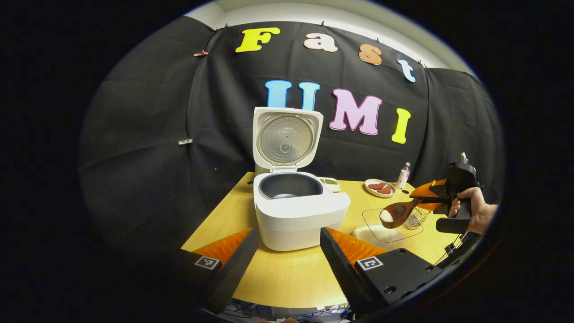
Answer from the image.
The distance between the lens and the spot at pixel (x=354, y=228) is 17 inches.
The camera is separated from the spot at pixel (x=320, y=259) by 12 inches.
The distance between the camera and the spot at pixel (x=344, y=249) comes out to 4 inches.
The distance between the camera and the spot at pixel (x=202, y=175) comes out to 34 inches.
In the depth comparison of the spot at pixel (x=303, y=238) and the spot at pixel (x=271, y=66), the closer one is the spot at pixel (x=303, y=238).
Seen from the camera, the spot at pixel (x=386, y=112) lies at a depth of 30 inches.
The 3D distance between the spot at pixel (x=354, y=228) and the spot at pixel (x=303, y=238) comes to 10 inches.
